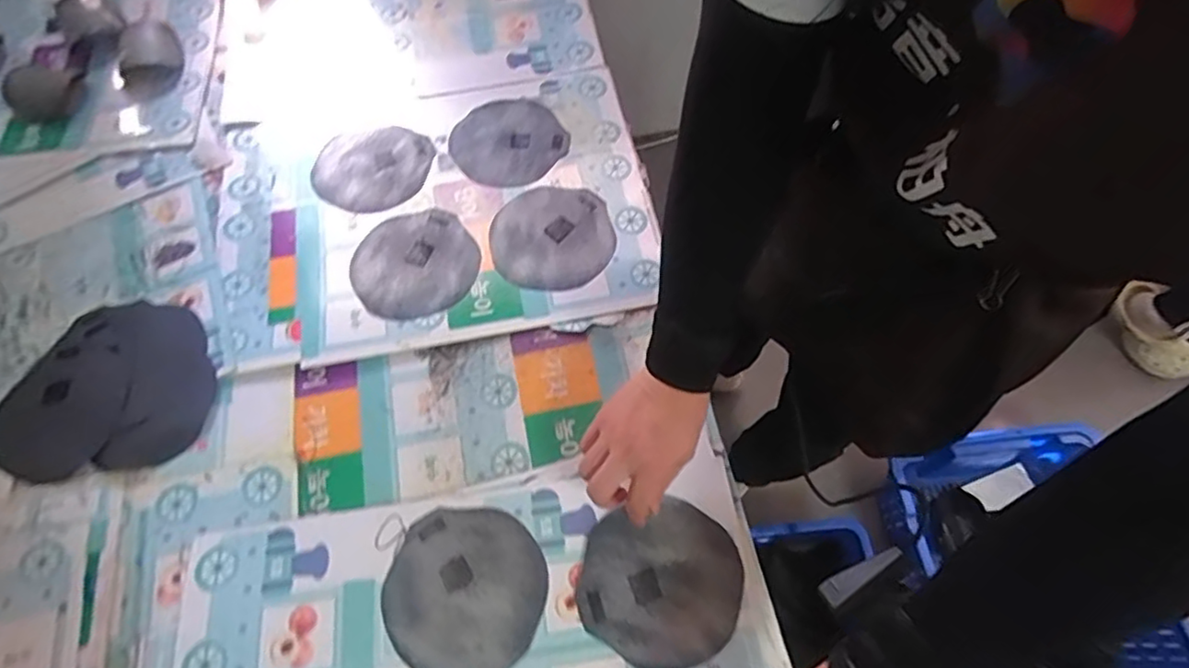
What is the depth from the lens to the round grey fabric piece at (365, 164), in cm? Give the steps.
Edges: (310, 177), (435, 156)
Physical size across the line of sight ≈ 16.5 cm
Apparent size = √((435 - 310)² + (177 - 156)²) = 127 px
Focal length ≈ 620 px
Depth = focal length × physical size / apparent size = 620 × 16.5 / 127 = 80.6 cm
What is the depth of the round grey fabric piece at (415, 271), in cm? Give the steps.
Edges: (349, 265), (480, 265)
Physical size across the line of sight ≈ 15.7 cm
Apparent size = 480 - 349 = 131 px
Depth = focal length × physical size / apparent size = 620 × 15.7 / 131 = 74.3 cm
